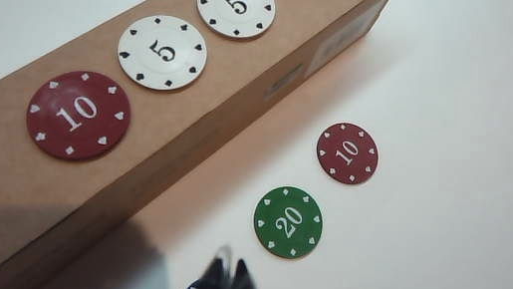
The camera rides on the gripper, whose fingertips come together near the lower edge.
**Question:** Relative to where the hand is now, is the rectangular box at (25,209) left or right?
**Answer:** Left!

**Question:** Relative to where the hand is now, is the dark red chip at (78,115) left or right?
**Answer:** Left!

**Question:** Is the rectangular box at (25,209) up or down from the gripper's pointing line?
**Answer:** Down.

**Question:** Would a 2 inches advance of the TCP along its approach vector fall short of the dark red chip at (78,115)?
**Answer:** yes

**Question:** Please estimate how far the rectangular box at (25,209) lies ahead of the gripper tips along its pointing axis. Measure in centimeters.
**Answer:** Approx. 6.0 centimeters.

